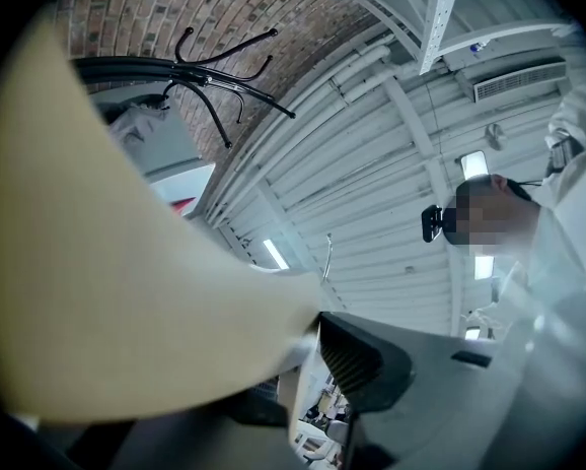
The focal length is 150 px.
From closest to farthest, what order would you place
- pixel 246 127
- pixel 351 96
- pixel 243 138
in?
pixel 351 96 → pixel 246 127 → pixel 243 138

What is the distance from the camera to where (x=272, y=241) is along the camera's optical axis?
233.3cm

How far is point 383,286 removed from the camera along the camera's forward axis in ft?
6.73

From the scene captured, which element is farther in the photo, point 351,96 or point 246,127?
point 246,127

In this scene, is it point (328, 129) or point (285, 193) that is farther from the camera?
point (285, 193)

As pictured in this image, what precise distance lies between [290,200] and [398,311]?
2.57m

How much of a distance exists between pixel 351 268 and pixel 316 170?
1.51 m

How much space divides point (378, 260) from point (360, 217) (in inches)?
26.52

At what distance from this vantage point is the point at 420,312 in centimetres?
186.9

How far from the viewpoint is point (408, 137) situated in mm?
1069

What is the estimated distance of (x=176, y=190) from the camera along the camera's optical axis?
1.699 feet

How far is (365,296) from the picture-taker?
235.3cm

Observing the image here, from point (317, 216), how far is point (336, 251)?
0.59 m

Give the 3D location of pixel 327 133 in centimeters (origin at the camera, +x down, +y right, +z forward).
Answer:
(-110.2, 36.6, 145.6)

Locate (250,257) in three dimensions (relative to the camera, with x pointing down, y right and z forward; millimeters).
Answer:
(544, -1030, 3669)

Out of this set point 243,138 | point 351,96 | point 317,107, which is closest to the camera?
point 351,96

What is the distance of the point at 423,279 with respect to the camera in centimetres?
162.6

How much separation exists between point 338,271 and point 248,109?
2417mm

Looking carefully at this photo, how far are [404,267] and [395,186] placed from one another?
3.579 ft

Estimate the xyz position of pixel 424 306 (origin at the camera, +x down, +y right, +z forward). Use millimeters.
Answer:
(1112, 2027, 1780)

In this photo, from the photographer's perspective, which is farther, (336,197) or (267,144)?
(336,197)

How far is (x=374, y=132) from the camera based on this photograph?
1.22 m

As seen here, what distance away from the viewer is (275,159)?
5.002 ft
